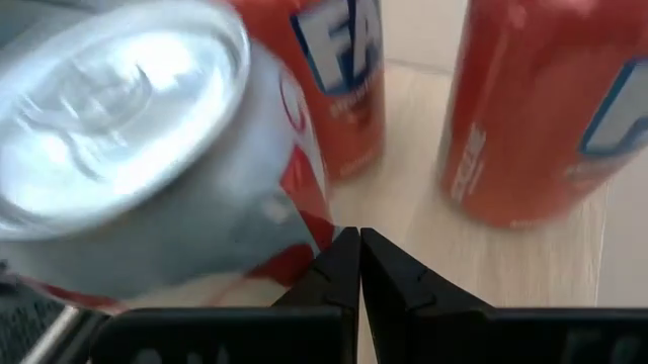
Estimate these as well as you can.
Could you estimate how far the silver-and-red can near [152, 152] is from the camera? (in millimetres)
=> Roughly 75 mm from the viewpoint.
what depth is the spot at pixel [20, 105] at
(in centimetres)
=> The spot at pixel [20, 105] sits about 8 cm away.
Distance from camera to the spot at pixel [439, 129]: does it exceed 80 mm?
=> yep
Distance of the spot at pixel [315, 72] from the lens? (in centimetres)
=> I'd estimate 11 cm.
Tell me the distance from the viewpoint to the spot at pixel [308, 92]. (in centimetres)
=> Approximately 12 cm.
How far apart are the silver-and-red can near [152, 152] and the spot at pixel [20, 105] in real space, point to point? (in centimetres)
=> It's about 4 cm.
